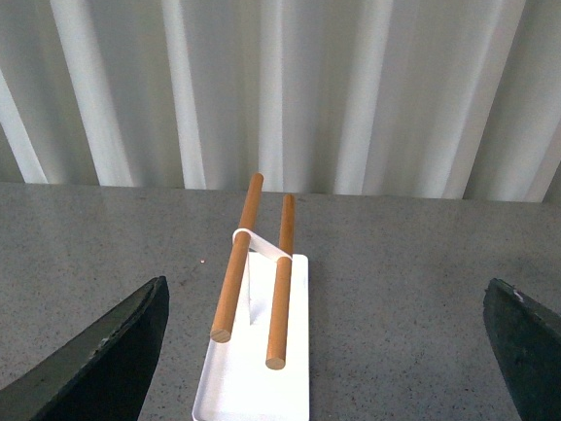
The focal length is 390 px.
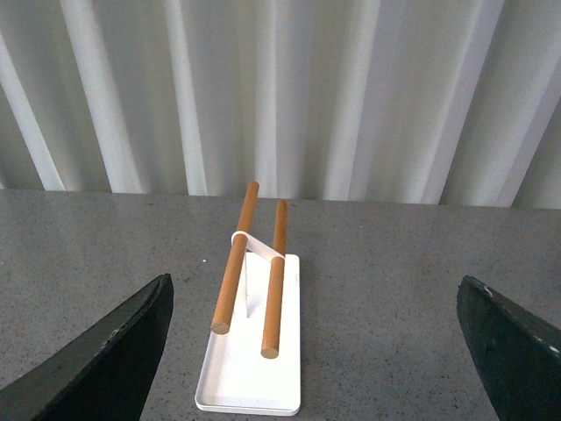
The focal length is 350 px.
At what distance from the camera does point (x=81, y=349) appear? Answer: Somewhere near 6.8 centimetres.
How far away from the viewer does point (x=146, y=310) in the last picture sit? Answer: About 8.2 centimetres from the camera.
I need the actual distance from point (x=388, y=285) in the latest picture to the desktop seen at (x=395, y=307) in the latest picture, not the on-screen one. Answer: It comes to 4.2 centimetres.
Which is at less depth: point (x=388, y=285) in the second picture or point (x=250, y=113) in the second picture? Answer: Point (x=388, y=285) in the second picture is in front.
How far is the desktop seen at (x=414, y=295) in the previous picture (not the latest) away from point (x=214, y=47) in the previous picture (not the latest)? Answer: Just about 45.5 centimetres.
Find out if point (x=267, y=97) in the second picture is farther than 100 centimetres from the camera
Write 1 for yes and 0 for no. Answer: 0
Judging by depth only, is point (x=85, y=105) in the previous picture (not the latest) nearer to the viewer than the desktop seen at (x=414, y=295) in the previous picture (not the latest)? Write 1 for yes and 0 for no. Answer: 0
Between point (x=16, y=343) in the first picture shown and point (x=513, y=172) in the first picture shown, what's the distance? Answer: Best guess: 76.8 centimetres.
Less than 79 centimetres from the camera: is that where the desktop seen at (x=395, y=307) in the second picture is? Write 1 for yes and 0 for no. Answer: 1
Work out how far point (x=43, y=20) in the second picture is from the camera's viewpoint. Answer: Estimated at 55.6 centimetres.
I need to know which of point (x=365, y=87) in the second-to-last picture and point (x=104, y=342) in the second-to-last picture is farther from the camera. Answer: It's point (x=365, y=87) in the second-to-last picture.
